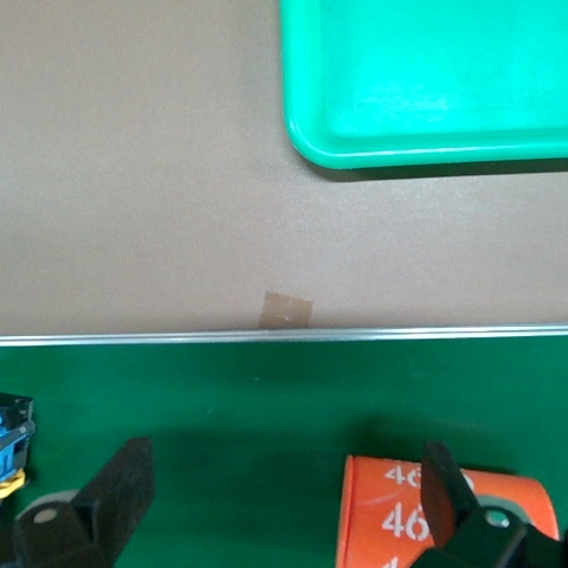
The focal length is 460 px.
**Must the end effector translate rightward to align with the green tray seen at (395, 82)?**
yes

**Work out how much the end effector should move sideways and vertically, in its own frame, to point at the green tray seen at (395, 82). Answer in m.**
right 0.055 meters / up 0.165 meters

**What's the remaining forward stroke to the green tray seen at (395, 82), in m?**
about 0.119 meters

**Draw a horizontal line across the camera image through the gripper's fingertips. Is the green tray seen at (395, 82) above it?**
yes

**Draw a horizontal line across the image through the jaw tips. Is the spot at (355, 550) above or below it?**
below

